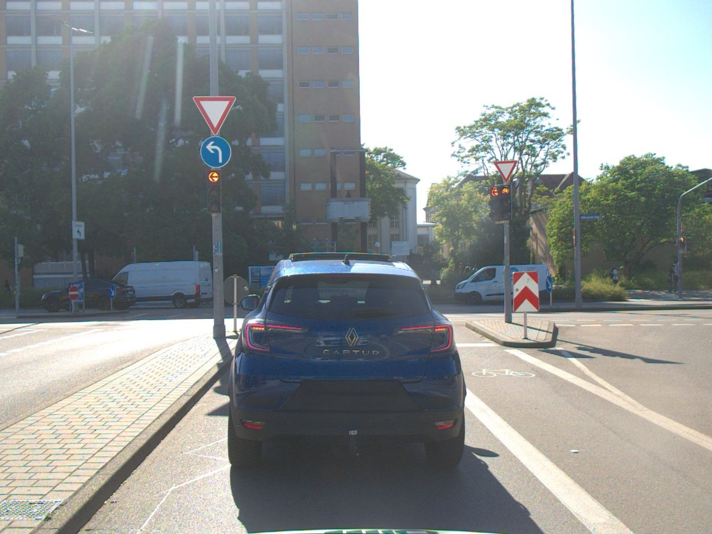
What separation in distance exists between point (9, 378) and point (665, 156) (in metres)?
46.4

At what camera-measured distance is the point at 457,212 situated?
3017 inches

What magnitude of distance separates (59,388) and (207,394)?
2064mm

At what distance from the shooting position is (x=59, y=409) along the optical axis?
7.06 meters

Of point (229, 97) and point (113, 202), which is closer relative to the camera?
point (229, 97)

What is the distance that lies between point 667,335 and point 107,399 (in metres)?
12.0

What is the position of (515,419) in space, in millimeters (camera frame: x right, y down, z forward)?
(1608, 1461, 7276)

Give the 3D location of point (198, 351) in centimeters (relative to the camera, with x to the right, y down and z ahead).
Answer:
(-254, 131, 1159)

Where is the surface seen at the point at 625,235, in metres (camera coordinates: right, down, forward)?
(15.98, -1.78, 42.90)

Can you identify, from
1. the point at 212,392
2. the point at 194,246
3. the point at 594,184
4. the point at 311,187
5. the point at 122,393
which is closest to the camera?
the point at 122,393

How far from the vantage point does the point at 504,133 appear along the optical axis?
67.9 meters

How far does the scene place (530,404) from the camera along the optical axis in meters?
8.02

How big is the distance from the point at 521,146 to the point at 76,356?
6060cm

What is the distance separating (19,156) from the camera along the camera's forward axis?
162 feet

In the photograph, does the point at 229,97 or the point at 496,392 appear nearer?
the point at 496,392

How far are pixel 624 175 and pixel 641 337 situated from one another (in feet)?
109

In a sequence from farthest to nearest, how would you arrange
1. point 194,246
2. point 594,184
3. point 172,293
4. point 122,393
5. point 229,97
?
point 194,246 → point 594,184 → point 172,293 → point 229,97 → point 122,393

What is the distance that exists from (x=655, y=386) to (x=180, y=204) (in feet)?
153

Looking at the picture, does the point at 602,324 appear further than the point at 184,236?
No

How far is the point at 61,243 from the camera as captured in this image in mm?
53648

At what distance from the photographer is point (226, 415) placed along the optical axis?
734 cm

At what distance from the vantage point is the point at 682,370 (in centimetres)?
1071

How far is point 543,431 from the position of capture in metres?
6.83
